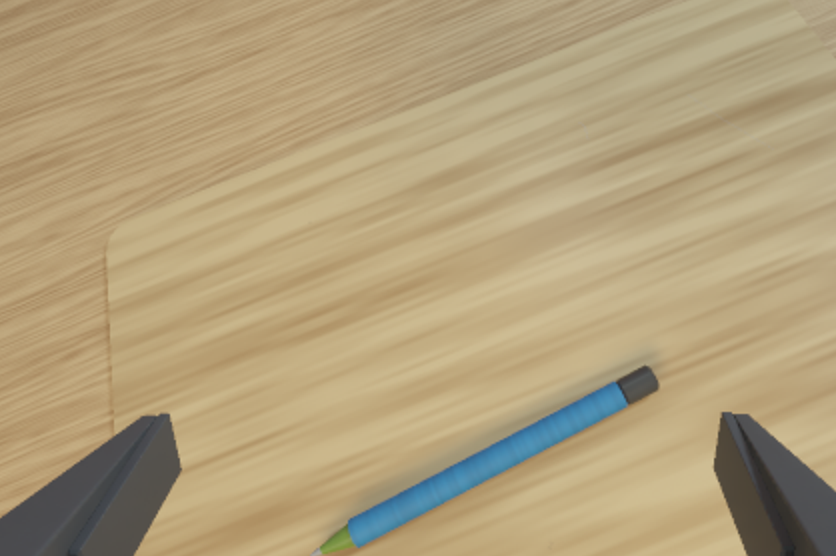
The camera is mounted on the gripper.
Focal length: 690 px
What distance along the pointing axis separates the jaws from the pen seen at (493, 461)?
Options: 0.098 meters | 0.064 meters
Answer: 0.064 meters
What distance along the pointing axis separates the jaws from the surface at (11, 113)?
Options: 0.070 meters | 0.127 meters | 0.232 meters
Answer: 0.232 meters
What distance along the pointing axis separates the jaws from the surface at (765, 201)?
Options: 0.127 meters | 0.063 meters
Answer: 0.127 meters
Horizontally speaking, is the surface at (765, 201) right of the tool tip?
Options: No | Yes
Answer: Yes
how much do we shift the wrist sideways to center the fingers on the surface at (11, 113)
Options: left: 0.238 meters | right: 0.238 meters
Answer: left: 0.238 meters
